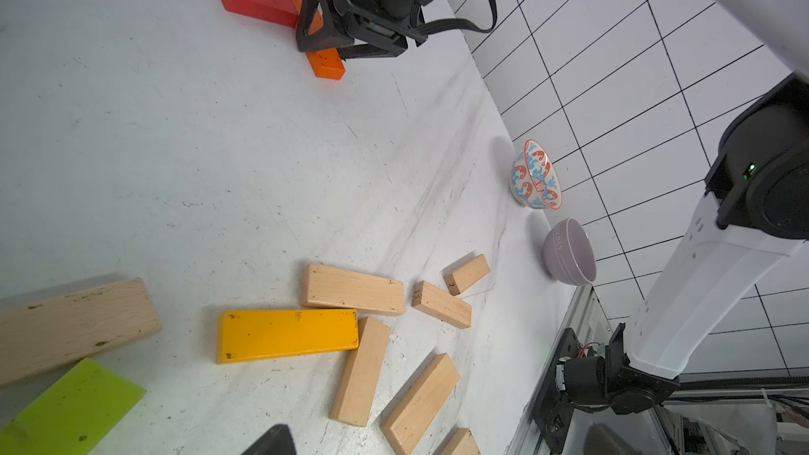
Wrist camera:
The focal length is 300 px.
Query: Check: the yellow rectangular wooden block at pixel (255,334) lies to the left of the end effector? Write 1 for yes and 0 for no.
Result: 1
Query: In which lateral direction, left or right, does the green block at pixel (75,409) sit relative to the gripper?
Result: left
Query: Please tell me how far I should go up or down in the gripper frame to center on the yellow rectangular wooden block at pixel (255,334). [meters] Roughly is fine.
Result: down by 0.04 m
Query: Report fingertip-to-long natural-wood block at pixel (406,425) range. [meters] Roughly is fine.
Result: 0.17 m
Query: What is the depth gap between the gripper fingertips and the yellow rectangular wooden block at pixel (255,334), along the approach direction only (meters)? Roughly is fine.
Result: 0.09 m
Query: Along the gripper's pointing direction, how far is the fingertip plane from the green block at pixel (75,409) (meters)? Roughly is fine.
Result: 0.03 m
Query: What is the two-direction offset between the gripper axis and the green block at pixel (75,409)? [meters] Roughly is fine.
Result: left by 0.16 m, down by 0.03 m
